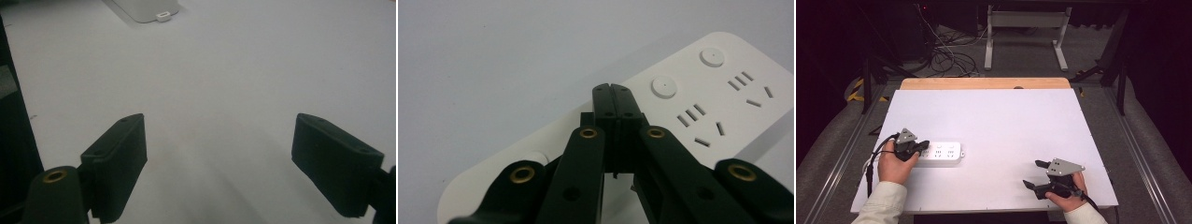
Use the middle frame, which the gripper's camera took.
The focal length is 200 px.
To fit around the round button at (x=663, y=86), the fingers should spread 1.4 centimeters.
